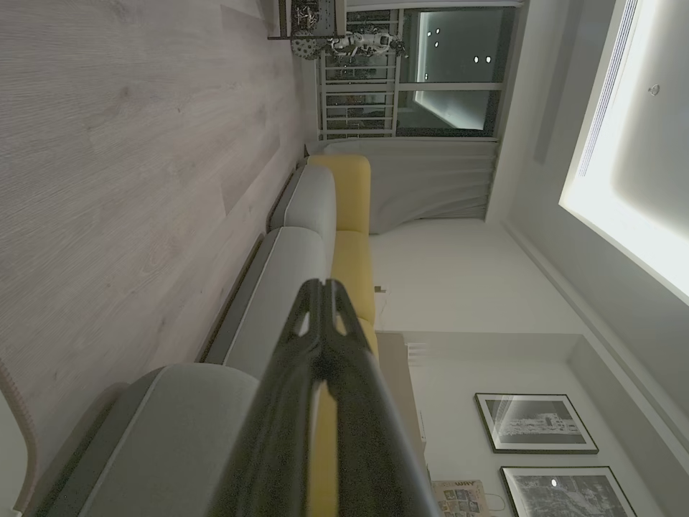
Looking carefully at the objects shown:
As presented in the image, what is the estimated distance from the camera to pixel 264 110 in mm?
1962

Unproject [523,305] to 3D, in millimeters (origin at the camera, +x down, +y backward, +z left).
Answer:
(374, -2858, -1427)

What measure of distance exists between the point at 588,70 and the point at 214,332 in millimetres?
3688

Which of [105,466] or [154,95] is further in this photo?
[154,95]

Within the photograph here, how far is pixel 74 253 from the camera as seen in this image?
0.611m

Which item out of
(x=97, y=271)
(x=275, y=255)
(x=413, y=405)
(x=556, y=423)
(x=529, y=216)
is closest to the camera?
(x=97, y=271)

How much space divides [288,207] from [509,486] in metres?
1.992

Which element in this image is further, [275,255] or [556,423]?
[556,423]

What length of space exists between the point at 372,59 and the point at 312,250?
2685 millimetres

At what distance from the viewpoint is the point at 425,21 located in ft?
10.950

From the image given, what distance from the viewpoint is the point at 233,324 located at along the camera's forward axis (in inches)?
47.90

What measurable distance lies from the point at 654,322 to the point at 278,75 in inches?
117.94

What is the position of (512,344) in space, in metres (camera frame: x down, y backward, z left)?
(0.628, -2.629, -1.226)

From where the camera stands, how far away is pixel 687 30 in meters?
2.244

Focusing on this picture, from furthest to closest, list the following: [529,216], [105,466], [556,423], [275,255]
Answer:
1. [529,216]
2. [556,423]
3. [275,255]
4. [105,466]

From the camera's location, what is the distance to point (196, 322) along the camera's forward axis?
3.720 feet

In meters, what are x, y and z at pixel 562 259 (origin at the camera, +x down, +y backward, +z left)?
(0.007, -3.248, -1.984)

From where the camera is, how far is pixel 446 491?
5.701 ft

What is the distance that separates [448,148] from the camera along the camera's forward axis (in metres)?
3.719

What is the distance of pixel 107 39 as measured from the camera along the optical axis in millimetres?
669

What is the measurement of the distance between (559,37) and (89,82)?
3975 millimetres

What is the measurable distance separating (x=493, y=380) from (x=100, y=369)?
251.8 centimetres

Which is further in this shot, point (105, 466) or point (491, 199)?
point (491, 199)
